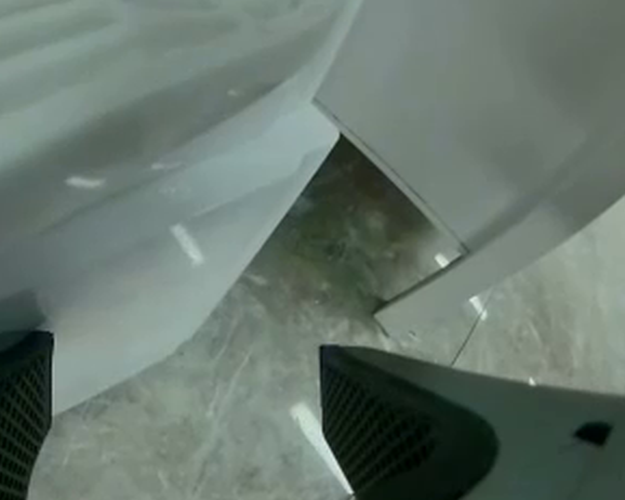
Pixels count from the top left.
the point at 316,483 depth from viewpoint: 43 cm
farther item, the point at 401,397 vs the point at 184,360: the point at 184,360
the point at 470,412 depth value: 7 cm
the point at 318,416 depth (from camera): 48 cm
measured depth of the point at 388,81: 43 cm
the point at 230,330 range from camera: 47 cm
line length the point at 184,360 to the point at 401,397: 41 cm
